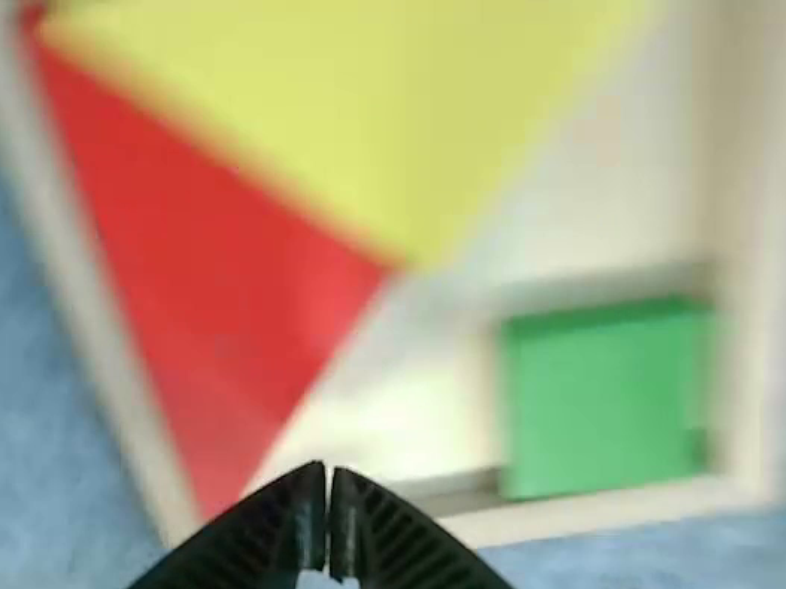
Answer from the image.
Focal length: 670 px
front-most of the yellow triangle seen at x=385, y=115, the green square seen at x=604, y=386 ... The yellow triangle
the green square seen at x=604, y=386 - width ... 3.5 cm
